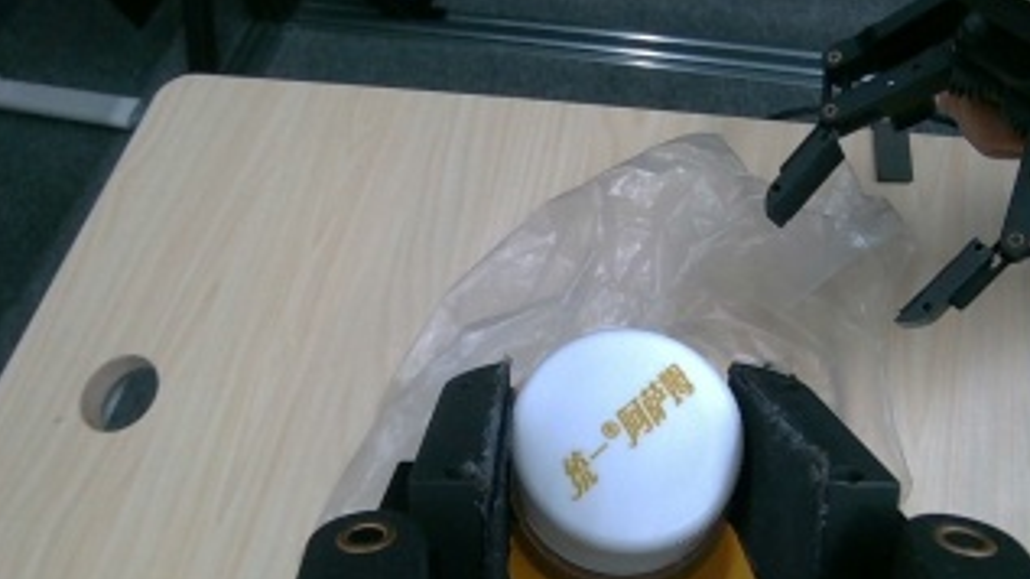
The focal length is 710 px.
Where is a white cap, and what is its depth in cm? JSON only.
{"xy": [628, 417], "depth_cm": 9.1}
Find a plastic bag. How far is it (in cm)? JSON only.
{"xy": [651, 252], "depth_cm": 32.1}
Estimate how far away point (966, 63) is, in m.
0.262
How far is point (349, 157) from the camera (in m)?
0.474
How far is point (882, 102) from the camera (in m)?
0.280
